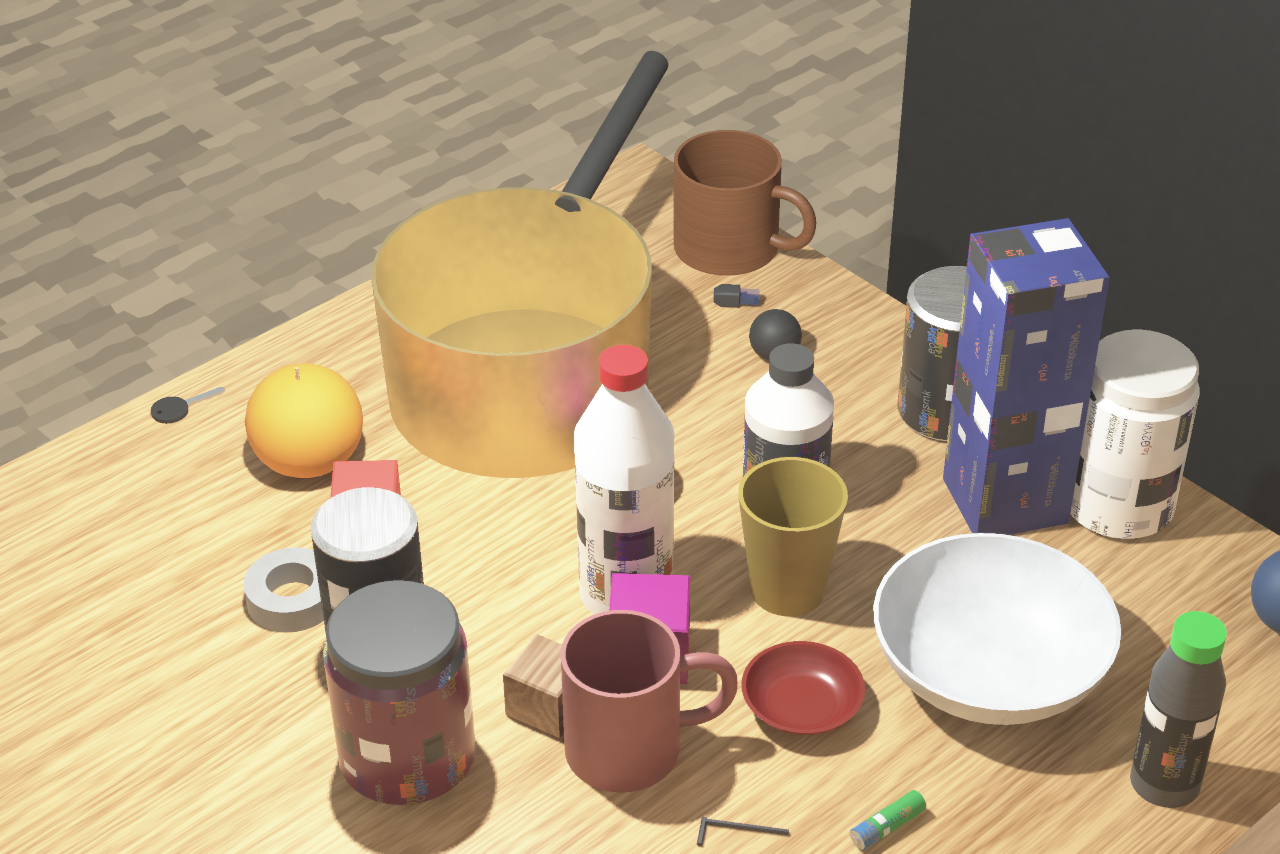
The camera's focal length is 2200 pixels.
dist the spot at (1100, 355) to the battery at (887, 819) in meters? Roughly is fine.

around 0.4 meters

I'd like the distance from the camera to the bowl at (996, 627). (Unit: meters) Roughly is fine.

around 1.4 meters

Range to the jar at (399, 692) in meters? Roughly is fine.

around 1.3 meters

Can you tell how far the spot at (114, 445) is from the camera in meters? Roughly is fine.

around 1.6 meters

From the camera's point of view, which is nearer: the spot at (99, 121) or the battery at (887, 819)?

the battery at (887, 819)

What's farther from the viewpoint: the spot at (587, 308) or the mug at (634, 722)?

the spot at (587, 308)

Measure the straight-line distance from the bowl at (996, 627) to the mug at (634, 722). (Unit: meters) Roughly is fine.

around 0.3 meters

